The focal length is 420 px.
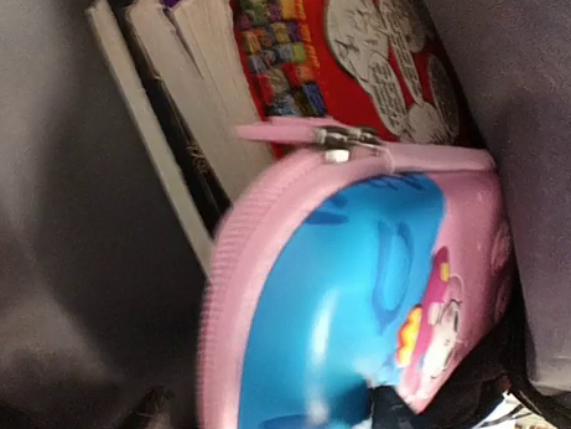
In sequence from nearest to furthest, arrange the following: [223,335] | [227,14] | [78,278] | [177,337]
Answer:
1. [223,335]
2. [227,14]
3. [78,278]
4. [177,337]

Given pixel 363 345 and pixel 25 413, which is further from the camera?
pixel 25 413

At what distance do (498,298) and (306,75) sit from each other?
0.402 feet

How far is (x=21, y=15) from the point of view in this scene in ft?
0.402

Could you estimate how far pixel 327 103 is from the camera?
14.8 centimetres

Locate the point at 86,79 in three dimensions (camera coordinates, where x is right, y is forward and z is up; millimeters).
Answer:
(-76, 142, 50)

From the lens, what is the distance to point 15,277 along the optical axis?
0.123 m

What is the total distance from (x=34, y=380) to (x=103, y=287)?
4.5cm

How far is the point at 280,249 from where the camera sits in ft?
0.259

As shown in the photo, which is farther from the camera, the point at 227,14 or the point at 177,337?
the point at 177,337

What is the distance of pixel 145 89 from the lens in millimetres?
146

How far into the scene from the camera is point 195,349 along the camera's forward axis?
0.177m

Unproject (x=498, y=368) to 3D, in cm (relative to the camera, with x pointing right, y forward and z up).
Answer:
(9.6, 16.6, -7.1)

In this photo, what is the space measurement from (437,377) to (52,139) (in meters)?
0.160

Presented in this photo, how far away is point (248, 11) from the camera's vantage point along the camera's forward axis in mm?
122

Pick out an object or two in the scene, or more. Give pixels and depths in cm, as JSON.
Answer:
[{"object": "books", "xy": [214, 61], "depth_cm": 12.7}]

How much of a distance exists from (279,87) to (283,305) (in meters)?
0.080

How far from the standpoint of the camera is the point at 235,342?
7.6cm
